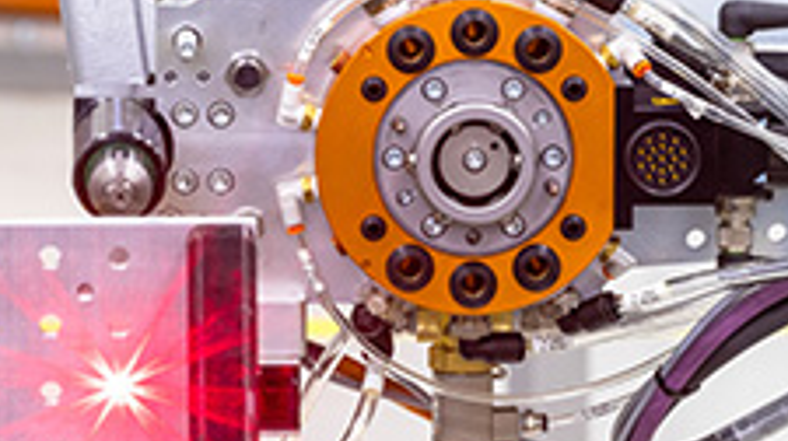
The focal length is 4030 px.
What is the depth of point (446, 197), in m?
2.17
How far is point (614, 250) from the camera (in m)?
2.23
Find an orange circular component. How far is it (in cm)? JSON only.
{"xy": [471, 159], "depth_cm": 215.4}
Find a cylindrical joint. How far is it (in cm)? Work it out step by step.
Location: (120, 155)
Endpoints: (113, 99), (127, 215)
Size in the image = sqrt((127 - 113)^2 + (215 - 99)^2) = 117 px
Real size: about 6.3 cm
Distance = focal length * real size / size in the image = 4030 * 6.3 / 117 = 217.0 cm
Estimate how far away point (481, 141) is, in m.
2.15
